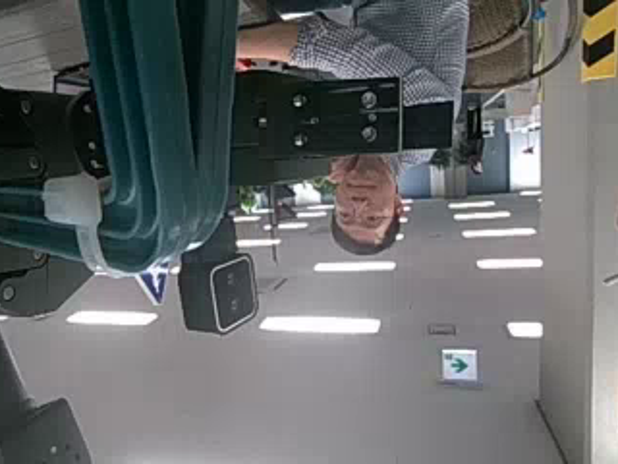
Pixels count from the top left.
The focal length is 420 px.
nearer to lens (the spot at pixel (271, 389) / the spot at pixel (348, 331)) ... The spot at pixel (271, 389)
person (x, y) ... (410, 51)
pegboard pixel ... No pegboard visible
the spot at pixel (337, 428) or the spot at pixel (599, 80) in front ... The spot at pixel (599, 80)
